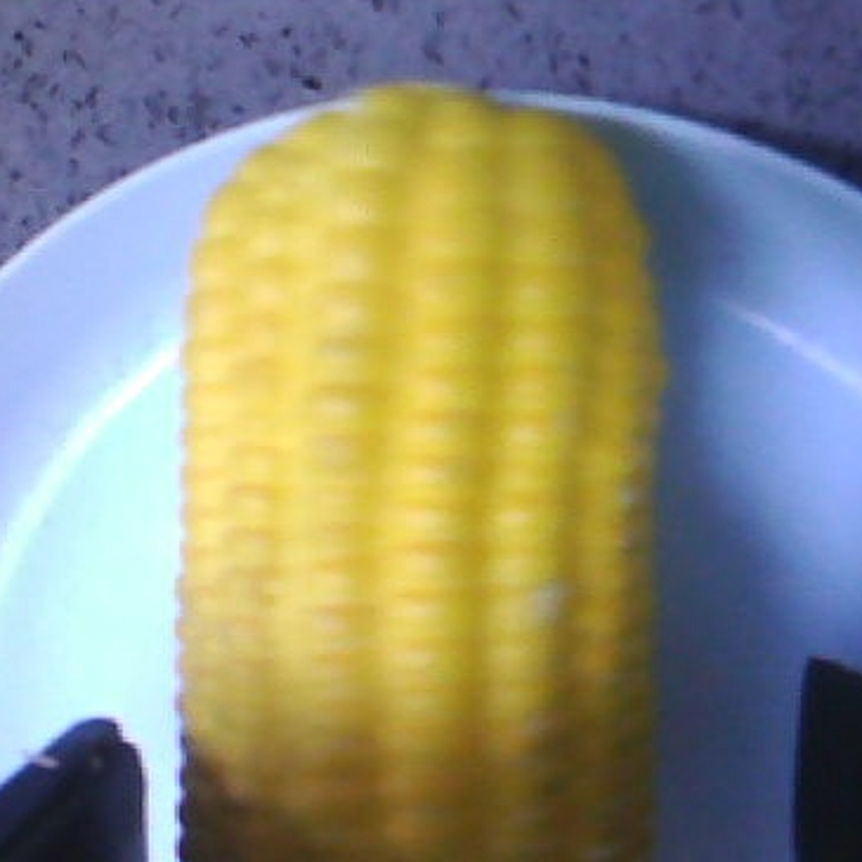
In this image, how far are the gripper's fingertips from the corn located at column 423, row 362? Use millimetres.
44 millimeters
